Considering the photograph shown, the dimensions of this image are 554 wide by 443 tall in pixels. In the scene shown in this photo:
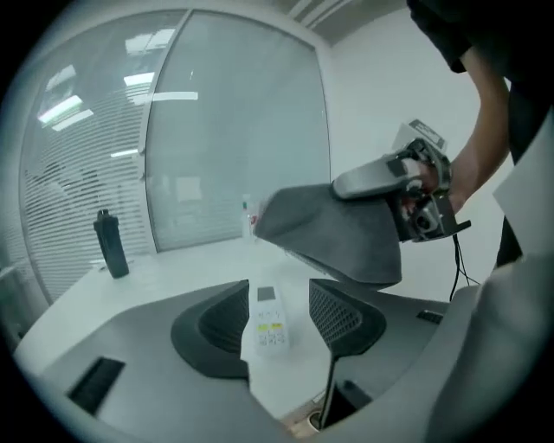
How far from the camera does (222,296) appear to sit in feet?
0.20

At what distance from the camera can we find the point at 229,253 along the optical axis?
0.55 meters

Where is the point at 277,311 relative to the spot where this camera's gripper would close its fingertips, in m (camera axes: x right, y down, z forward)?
(-0.008, 0.126, 0.121)

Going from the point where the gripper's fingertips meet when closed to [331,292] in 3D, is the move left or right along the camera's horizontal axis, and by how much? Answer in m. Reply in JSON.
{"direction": "right", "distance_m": 0.025}

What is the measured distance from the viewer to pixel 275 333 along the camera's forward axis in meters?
0.18

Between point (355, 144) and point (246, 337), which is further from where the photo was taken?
point (355, 144)

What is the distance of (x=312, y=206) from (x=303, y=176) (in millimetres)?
778

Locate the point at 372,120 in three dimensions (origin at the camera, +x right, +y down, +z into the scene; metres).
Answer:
(0.692, -0.735, 0.680)

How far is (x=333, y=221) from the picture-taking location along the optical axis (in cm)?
12.2

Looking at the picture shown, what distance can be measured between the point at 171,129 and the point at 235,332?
758 millimetres

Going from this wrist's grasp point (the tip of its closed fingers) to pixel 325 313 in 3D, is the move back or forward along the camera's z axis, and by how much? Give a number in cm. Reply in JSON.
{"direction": "back", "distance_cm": 3.6}

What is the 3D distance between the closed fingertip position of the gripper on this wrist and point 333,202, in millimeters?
90

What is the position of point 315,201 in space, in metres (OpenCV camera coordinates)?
(0.041, -0.022, 0.135)

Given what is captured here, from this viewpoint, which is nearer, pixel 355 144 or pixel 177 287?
pixel 177 287

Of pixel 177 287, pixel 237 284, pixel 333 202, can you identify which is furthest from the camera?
pixel 177 287

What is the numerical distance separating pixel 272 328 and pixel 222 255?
40.6 centimetres

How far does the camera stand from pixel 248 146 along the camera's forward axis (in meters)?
0.63

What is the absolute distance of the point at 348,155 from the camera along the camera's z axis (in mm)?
877

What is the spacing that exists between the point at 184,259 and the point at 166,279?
0.17 metres

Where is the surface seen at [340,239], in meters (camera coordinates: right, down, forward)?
(0.060, 0.017, 0.116)

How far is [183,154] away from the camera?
473 mm

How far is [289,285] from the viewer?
313 millimetres

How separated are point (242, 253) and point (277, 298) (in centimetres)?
29.8

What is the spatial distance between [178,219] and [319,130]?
1142 millimetres

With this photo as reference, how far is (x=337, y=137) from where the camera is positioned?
0.91 metres

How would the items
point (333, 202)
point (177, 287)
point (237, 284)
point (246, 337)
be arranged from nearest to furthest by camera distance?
1. point (237, 284)
2. point (333, 202)
3. point (246, 337)
4. point (177, 287)

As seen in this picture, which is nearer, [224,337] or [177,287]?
[224,337]
